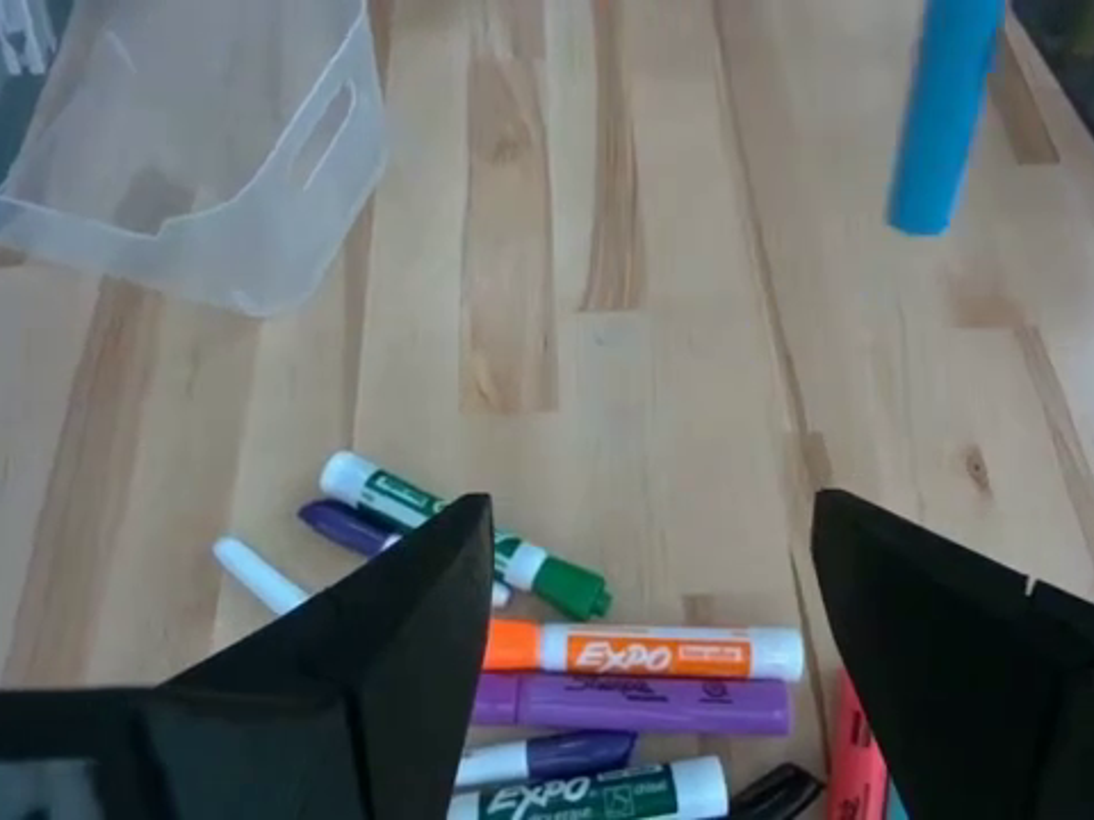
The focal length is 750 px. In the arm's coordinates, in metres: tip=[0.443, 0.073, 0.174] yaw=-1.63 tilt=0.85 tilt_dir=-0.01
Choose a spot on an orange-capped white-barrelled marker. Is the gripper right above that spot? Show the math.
Orange-capped white-barrelled marker: at (529, 648)
Going straight down, the gripper lands at: (654, 681)
Gap right in the picture ≈ -0.043 m
Gap up in the picture ≈ 0.011 m
Picture right, in the arm's axes = (cos(yaw), sin(yaw)) = (cos(-1.63), sin(-1.63)) = (-0.059, -0.998)
Picture up, in the arm's axes = (-sin(yaw), cos(yaw)) = (0.998, -0.059)
Move = gap right * picture right + gap up * picture up = -0.043 * (-0.059, -0.998) + 0.011 * (0.998, -0.059) = (0.014, 0.042) m
Target = tip + move = (0.443, 0.073) + (0.014, 0.042) = (0.457, 0.115) m
Length of the move = sqrt(0.014^2 + 0.042^2) = 0.044 m
Lined up (within 0.02 m)? 0.044 >= 0.02, so no
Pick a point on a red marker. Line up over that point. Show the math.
Red marker: at (860, 766)
Going straight down, the gripper lands at: (654, 681)
Gap right in the picture ≈ 0.068 m
Gap up in the picture ≈ -0.026 m
Picture right, in the arm's axes = (cos(yaw), sin(yaw)) = (cos(-1.63), sin(-1.63)) = (-0.059, -0.998)
Picture up, in the arm's axes = (-sin(yaw), cos(yaw)) = (0.998, -0.059)
Move = gap right * picture right + gap up * picture up = 0.068 * (-0.059, -0.998) + (-0.026) * (0.998, -0.059) = (-0.030, -0.066) m
Target = tip + move = (0.443, 0.073) + (-0.030, -0.066) = (0.413, 0.007) m
Length of the move = sqrt((-0.030)^2 + (-0.066)^2) = 0.072 m
Lined up to begin with (within 0.02 m)? 0.072 >= 0.02, so no
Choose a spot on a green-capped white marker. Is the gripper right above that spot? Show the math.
Green-capped white marker: at (358, 481)
Going straight down, the gripper lands at: (654, 681)
Gap right in the picture ≈ -0.110 m
Gap up in the picture ≈ 0.072 m
Picture right, in the arm's axes = (cos(yaw), sin(yaw)) = (cos(-1.63), sin(-1.63)) = (-0.059, -0.998)
Picture up, in the arm's axes = (-sin(yaw), cos(yaw)) = (0.998, -0.059)
Move = gap right * picture right + gap up * picture up = -0.110 * (-0.059, -0.998) + 0.072 * (0.998, -0.059) = (0.078, 0.106) m
Target = tip + move = (0.443, 0.073) + (0.078, 0.106) = (0.521, 0.179) m
Length of the move = sqrt(0.078^2 + 0.106^2) = 0.132 m
Lined up (within 0.02 m)? 0.132 >= 0.02, so no
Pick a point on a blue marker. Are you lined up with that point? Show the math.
Blue marker: at (960, 105)
Going straight down, the gripper lands at: (654, 681)
Gap right in the picture ≈ 0.075 m
Gap up in the picture ≈ 0.114 m
Picture right, in the arm's axes = (cos(yaw), sin(yaw)) = (cos(-1.63), sin(-1.63)) = (-0.059, -0.998)
Picture up, in the arm's axes = (-sin(yaw), cos(yaw)) = (0.998, -0.059)
Move = gap right * picture right + gap up * picture up = 0.075 * (-0.059, -0.998) + 0.114 * (0.998, -0.059) = (0.109, -0.082) m
Target = tip + move = (0.443, 0.073) + (0.109, -0.082) = (0.552, -0.009) m
Length of the move = sqrt(0.109^2 + (-0.082)^2) = 0.136 m
Lined up (within 0.02 m)? 0.136 >= 0.02, so no
